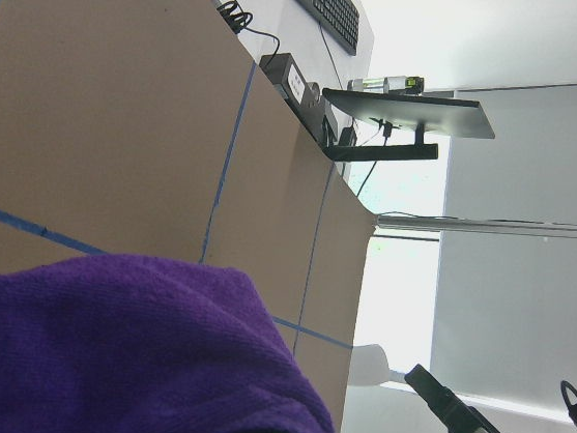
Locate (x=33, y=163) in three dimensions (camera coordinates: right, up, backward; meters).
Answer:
(-0.253, 0.053, -0.478)

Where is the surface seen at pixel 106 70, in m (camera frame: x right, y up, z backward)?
(-0.209, 0.167, -0.550)

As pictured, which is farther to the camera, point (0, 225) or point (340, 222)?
point (340, 222)

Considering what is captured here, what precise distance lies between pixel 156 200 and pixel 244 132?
0.790 feet

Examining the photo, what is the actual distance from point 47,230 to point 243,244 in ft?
1.26

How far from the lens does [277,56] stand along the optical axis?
102.9 centimetres

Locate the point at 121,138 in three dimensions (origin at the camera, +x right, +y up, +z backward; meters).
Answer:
(-0.200, 0.094, -0.577)

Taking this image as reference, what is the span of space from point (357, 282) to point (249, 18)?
820mm

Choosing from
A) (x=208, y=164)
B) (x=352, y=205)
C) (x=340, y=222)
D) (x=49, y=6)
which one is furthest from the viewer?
(x=352, y=205)

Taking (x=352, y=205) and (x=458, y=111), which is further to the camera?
(x=352, y=205)

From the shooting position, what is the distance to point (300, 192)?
103.3 centimetres

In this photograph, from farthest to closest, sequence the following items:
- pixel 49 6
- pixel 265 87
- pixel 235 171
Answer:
pixel 265 87
pixel 235 171
pixel 49 6

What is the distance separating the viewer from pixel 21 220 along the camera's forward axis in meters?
0.47

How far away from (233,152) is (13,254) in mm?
397

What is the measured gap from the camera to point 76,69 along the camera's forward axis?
1.689ft

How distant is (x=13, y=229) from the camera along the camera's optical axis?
464 mm

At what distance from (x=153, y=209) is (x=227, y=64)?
10.86 inches

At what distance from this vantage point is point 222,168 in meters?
0.77

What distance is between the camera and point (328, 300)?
1.22 meters

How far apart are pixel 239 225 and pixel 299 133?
28.6 centimetres

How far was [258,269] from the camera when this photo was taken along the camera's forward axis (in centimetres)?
88.9

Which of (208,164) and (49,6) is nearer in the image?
(49,6)

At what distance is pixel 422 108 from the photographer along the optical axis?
978 mm
